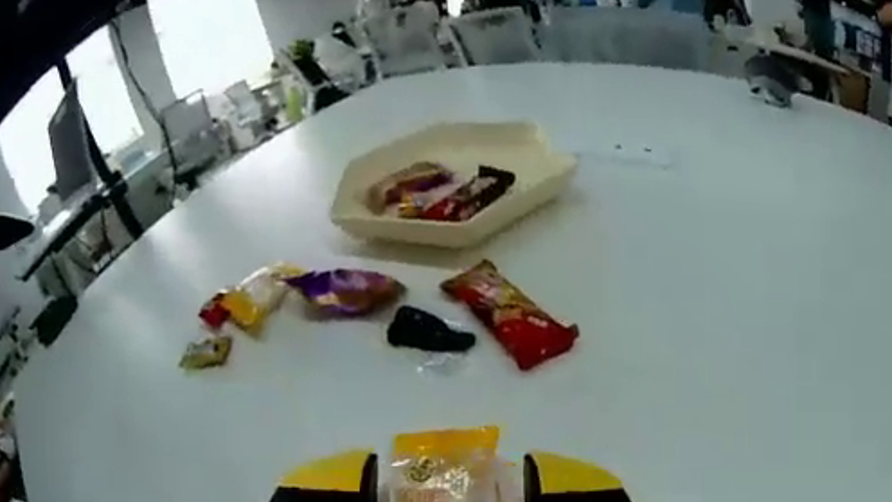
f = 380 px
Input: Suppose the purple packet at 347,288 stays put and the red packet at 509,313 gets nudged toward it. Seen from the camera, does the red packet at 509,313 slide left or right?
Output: Left.
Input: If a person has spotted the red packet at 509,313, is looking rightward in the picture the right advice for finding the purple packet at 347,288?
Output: No.
